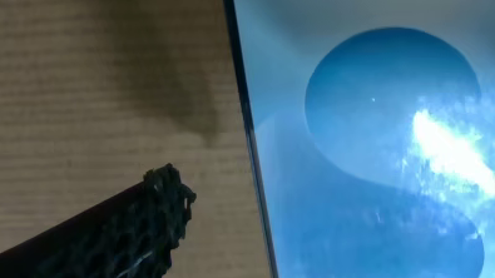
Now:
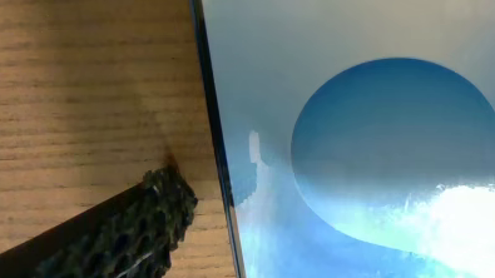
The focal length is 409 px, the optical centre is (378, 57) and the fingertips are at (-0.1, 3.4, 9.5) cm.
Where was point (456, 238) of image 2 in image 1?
[444, 177]
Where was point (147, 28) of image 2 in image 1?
[182, 2]
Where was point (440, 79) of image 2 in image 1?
[430, 46]
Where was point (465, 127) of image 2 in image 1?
[451, 86]
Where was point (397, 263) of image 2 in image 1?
[394, 199]
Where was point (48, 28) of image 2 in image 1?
[96, 1]
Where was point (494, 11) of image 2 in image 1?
out of view
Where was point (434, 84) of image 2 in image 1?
[425, 50]
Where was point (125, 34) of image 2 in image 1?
[164, 8]
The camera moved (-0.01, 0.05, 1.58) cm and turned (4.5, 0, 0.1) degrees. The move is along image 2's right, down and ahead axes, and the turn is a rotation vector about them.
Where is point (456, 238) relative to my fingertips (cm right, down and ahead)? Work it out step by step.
In image 1: (444, 177)
Lens distortion: small
Corrected for the turn = (444, 177) rotated by (-4.5, 0, -0.1) degrees = (446, 213)
Parallax in y = 213 - 238 = -25 px
Pixels from centre = 213 - 57 = 156 px
Depth = (focal length · move down - pixels from centre · move ahead) / parallax = (409 · 0.05 - 156 · 1.58) / (-25) = (20.45 - 246.48) / (-25) = -226.03 / (-25) = 9.0 cm
Right of the camera = (x - centre x) · depth / focal length = (456 - 378) · 9.0 / 409 = 1.7 cm
Down from the camera = (y - centre y) · depth / focal length = (238 - 57) · 9.0 / 409 = 4.0 cm
From the fingertips = (right, down, depth) - fingertips = (1.7, 4.0, 9.0) - (-0.1, 3.4, 9.5) = (1.8, 0.6, -0.5) cm
Would closing now pinch that exact spot? yes
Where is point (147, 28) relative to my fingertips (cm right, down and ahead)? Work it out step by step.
In image 1: (182, 2)
Lens distortion: small
Corrected for the turn = (182, 2) rotated by (-4.5, 0, -0.1) degrees = (183, 35)
Parallax in x = 183 - 147 = 36 px
Pixels from centre = 183 - 378 = -195 px
Depth = (focal length · move right - pixels from centre · move ahead) / parallax = (409 · (-0.01) - (-195) · 1.58) / 36 = (-4.09 - (-308.1)) / 36 = 304.01 / 36 = 8.4 cm
Right of the camera = (x - centre x) · depth / focal length = (147 - 378) · 8.4 / 409 = -4.7 cm
Down from the camera = (y - centre y) · depth / focal length = (28 - 57) · 8.4 / 409 = -0.6 cm
From the fingertips = (right, down, depth) - fingertips = (-4.7, -0.6, 8.4) - (-0.1, 3.4, 9.5) = (-4.6, -4.0, -1.1) cm
Would closing now pinch that exact spot? no
